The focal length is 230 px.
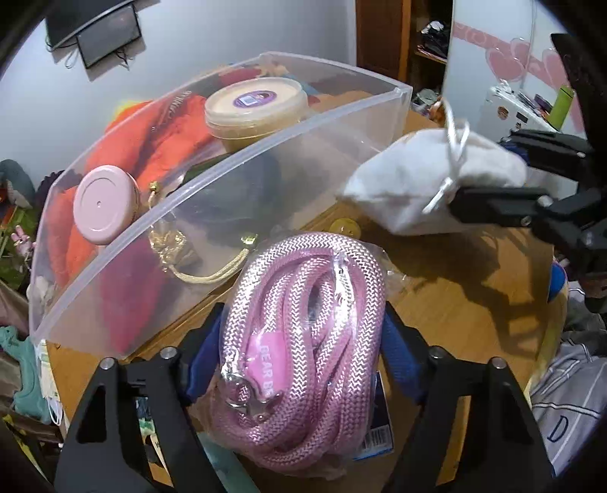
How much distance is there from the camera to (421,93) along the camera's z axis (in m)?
1.217

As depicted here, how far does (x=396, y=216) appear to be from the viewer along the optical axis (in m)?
0.106

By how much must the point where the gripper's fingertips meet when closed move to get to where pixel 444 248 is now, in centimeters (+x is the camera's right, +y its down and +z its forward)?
(9.8, -3.2, 1.1)

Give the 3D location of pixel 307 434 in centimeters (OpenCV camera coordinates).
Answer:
(0.2, 7.3, 6.8)

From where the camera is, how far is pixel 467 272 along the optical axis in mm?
130

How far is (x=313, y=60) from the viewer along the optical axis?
0.148 m

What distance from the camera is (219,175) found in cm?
7.8

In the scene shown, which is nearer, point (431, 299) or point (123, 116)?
point (431, 299)

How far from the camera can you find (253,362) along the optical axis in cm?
8.3

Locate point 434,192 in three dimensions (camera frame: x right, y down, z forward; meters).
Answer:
(0.055, -0.022, 0.086)

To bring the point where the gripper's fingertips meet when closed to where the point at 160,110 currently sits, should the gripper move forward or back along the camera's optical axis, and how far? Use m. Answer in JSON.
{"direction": "forward", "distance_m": 0.021}

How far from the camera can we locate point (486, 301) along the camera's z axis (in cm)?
11.8

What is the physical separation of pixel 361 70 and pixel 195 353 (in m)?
0.191

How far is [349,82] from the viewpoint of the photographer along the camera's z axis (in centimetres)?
14.0

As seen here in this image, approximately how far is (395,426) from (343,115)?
15.9 centimetres

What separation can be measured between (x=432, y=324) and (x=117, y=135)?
277 mm

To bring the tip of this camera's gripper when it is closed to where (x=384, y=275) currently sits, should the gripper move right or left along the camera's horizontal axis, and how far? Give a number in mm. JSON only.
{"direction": "right", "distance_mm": 36}

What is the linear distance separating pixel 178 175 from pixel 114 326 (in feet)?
0.515

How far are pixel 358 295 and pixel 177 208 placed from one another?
7.9 cm

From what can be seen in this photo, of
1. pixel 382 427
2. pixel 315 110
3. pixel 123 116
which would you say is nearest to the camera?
pixel 382 427

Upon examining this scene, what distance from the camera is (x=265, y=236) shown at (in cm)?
13.4

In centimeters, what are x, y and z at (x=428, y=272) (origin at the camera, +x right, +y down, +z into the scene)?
(8.0, 1.8, 13.3)

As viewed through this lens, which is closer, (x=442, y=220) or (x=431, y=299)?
(x=442, y=220)

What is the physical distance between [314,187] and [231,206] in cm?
5.3

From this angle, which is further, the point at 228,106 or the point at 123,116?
the point at 123,116

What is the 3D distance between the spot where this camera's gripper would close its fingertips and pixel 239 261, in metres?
0.045

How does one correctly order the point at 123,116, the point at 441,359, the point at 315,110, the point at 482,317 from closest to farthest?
the point at 441,359 < the point at 482,317 < the point at 315,110 < the point at 123,116
